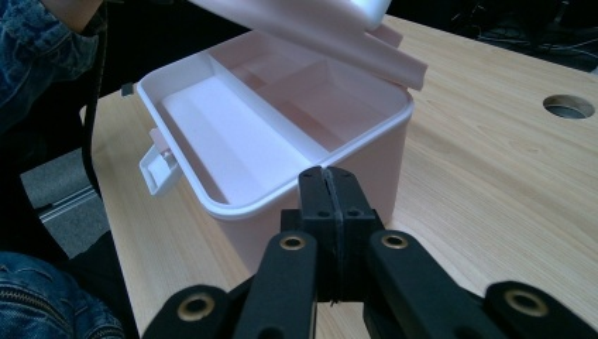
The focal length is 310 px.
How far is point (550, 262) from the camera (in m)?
0.25
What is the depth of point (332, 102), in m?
0.26
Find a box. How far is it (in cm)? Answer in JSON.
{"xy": [267, 110], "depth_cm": 24.4}
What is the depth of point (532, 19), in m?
1.54
